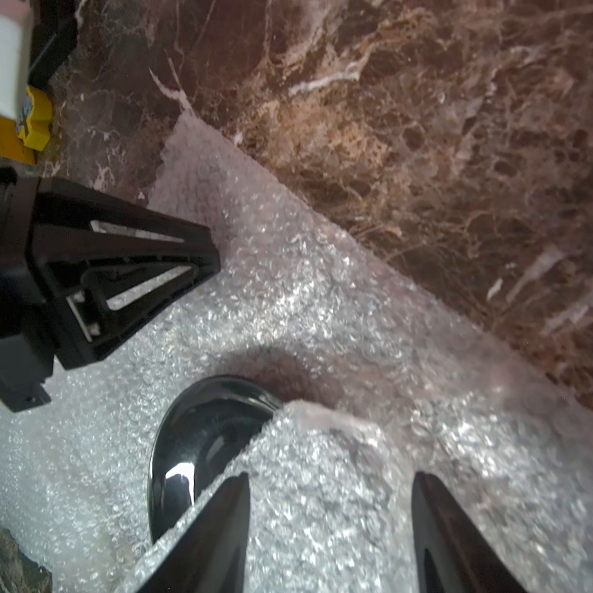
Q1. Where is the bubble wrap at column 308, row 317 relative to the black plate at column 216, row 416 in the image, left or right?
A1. right

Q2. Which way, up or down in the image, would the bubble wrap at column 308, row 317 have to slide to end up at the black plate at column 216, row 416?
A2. down

